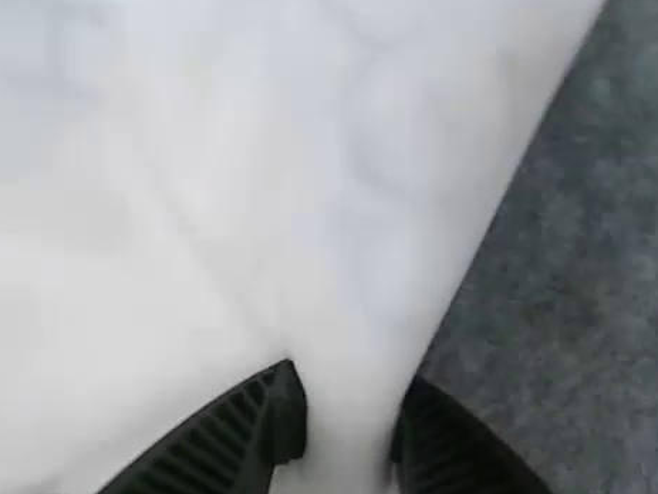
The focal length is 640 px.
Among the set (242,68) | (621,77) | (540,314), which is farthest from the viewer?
(540,314)

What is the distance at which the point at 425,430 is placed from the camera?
104mm

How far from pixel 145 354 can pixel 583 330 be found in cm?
12.6

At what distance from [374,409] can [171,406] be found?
0.167 ft

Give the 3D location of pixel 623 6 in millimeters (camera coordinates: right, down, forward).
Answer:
(72, -59, 156)

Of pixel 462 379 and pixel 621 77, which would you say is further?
pixel 462 379

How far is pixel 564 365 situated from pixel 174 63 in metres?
0.141

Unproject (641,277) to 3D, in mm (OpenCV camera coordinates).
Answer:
(94, 9, 189)

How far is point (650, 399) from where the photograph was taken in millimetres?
209

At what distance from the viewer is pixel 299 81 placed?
0.139 m

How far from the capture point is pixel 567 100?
0.526ft

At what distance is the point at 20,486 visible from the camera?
14.6 cm

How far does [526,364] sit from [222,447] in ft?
0.384

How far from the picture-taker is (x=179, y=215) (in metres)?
0.141

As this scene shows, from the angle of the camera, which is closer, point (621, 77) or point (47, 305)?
point (47, 305)

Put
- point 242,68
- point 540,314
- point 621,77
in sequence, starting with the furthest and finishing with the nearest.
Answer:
point 540,314, point 621,77, point 242,68

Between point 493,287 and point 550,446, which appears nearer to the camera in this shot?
point 493,287

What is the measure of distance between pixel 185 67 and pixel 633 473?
0.649 ft

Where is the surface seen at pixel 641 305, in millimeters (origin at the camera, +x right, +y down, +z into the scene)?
(96, 18, 193)

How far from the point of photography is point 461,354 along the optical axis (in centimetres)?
18.2

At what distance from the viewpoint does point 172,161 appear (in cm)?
13.9

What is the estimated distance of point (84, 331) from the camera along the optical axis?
14.2cm
